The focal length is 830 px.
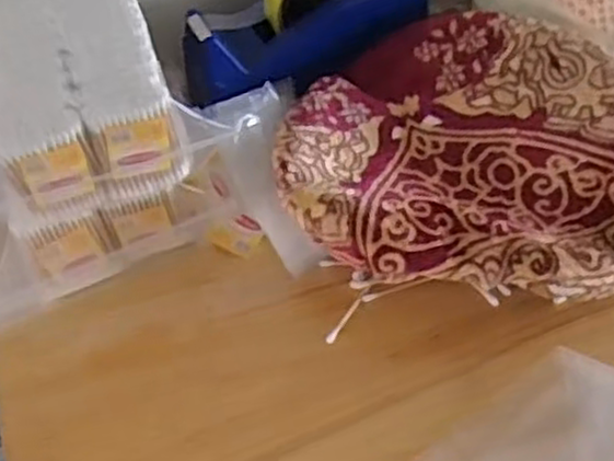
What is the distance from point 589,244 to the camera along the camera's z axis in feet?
1.853

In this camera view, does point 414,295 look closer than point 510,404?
No

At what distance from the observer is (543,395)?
53.2 centimetres

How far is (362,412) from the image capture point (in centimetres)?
53.6

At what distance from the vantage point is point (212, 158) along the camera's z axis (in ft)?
2.152

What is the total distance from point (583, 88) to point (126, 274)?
0.368 meters

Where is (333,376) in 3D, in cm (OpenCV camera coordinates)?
(1.7, 9.7, 55.4)

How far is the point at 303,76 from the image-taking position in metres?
0.671

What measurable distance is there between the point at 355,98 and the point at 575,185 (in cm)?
17.5

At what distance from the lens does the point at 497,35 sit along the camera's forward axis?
64.1 centimetres

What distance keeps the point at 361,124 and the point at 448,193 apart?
0.085 metres

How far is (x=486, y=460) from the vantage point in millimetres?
511

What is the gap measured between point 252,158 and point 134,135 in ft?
0.401

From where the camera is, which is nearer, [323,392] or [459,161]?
[323,392]

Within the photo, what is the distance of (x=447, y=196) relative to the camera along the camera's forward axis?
596 mm

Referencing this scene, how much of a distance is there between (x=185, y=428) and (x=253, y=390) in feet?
0.166

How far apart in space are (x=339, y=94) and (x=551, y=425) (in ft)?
0.932

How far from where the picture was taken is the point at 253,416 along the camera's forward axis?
1.769 feet

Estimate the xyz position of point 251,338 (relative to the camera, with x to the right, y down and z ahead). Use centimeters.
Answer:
(-3.9, 7.6, 57.8)

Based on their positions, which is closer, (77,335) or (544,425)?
(544,425)

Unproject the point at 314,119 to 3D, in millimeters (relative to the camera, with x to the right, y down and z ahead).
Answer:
(6, -83, 617)
